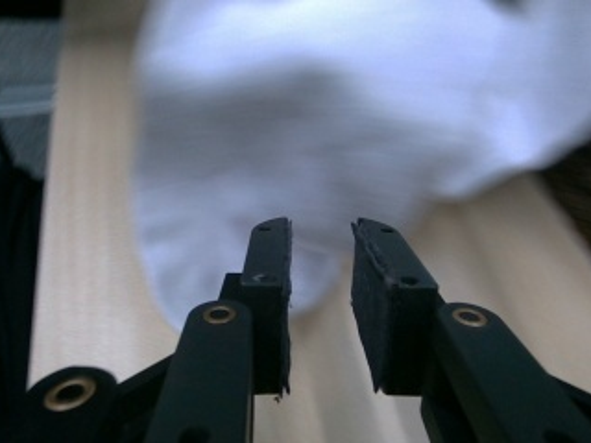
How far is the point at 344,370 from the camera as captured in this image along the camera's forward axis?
0.484 ft

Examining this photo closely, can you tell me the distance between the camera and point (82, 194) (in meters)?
0.180

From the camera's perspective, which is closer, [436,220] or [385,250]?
[385,250]

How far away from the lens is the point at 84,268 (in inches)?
6.35

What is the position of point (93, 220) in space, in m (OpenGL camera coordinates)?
(-0.089, 0.000, -0.173)

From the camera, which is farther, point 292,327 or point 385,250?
point 292,327

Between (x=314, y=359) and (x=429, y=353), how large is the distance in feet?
0.266

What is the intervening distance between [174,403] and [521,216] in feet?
0.609

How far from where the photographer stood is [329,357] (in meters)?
0.150

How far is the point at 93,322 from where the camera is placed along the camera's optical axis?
5.91 inches

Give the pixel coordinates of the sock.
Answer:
(307,139)

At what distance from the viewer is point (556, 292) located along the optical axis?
0.170 metres

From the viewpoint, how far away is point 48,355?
14.3cm

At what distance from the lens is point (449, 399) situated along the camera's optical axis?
6.9 centimetres

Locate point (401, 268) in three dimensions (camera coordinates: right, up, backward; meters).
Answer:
(0.020, -0.009, -0.078)

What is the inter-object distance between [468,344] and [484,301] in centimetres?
11.6

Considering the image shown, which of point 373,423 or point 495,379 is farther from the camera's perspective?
point 373,423

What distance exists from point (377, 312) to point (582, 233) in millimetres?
151
